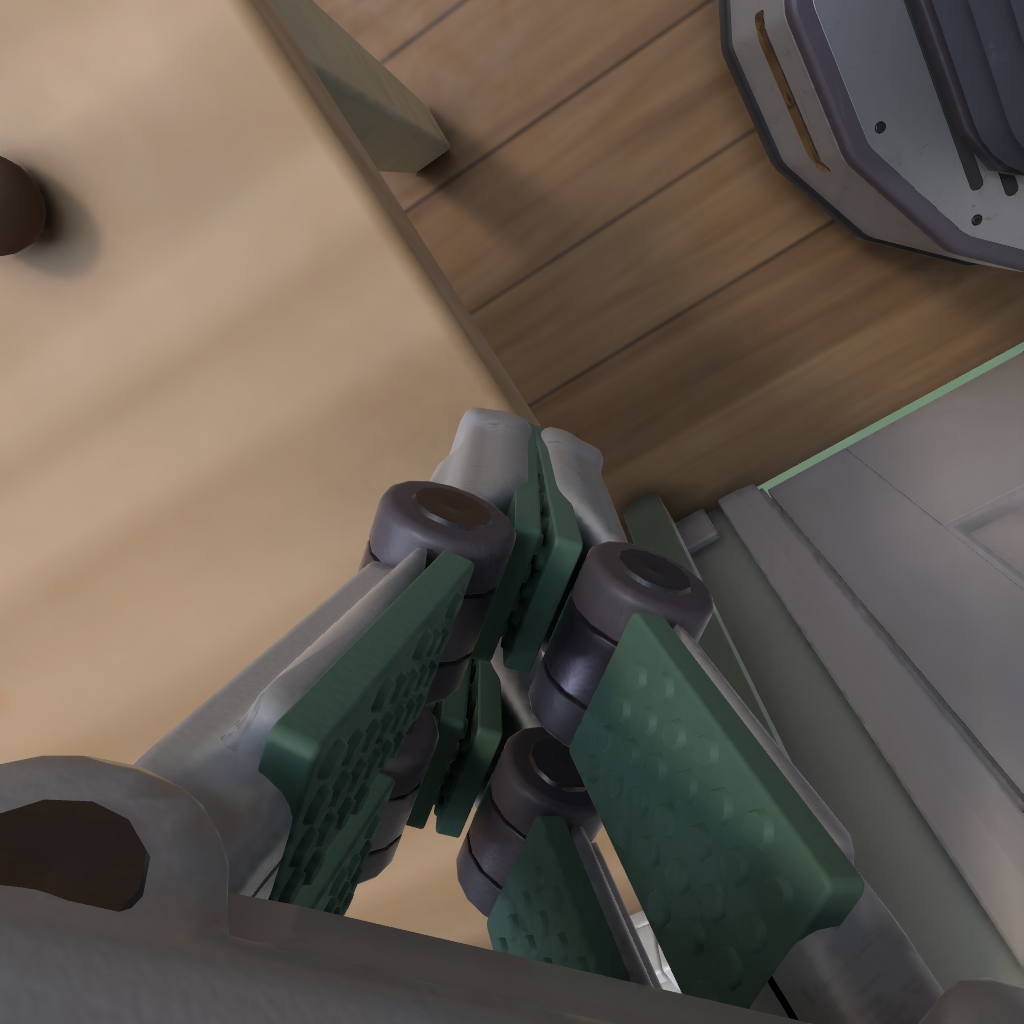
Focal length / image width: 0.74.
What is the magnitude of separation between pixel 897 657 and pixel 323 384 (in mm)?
611

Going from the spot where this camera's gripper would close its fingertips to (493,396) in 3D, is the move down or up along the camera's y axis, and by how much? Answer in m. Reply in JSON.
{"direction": "up", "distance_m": 0.037}

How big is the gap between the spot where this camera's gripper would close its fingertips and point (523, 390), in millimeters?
813

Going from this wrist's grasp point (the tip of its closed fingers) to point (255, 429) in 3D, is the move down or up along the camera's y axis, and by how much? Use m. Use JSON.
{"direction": "up", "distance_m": 0.030}

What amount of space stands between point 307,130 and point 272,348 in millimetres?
41

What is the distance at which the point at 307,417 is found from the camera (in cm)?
16.3

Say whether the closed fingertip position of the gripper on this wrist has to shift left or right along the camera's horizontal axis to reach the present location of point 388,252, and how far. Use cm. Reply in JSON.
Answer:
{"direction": "left", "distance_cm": 2.0}

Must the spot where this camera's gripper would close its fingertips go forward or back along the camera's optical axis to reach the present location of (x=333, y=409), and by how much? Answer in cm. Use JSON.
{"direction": "forward", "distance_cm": 3.4}

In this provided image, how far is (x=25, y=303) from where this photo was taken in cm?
15.3

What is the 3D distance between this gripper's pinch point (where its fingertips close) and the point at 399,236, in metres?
0.072

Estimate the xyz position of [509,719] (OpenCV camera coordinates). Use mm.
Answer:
(0, 30, 112)

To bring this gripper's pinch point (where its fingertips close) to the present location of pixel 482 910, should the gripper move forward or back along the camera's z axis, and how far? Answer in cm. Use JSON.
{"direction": "back", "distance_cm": 2.7}

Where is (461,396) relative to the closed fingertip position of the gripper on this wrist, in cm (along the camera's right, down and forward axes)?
(-0.7, -3.7, 3.3)

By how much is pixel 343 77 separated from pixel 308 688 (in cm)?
29.2

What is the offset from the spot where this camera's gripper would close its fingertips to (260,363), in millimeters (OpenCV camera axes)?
(-48, -43, 30)

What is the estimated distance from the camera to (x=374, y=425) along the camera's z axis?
0.164 meters

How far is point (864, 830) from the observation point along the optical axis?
0.523m

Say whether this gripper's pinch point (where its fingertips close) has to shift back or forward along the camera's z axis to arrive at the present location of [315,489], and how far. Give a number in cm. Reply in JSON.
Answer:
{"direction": "forward", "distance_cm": 4.1}

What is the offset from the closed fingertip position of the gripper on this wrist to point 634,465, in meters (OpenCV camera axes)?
(0.158, -0.071, 0.837)

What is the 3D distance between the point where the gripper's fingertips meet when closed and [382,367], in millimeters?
57
